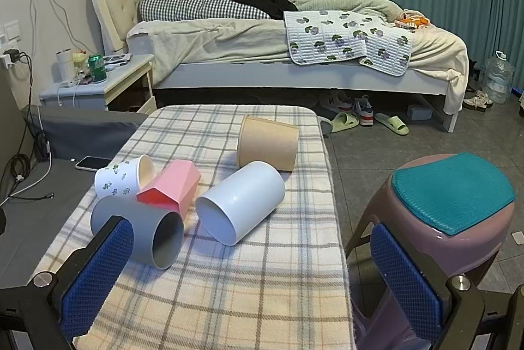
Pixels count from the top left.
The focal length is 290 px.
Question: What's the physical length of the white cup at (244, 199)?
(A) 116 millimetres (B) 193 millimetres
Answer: A

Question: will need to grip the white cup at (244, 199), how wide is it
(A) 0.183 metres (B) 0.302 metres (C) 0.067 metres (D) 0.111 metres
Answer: C

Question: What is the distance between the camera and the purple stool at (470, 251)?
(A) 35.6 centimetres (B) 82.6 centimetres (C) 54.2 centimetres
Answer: A

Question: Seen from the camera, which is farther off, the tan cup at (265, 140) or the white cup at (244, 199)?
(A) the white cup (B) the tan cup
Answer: B

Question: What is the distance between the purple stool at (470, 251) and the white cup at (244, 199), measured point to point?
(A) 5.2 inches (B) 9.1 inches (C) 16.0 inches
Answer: C

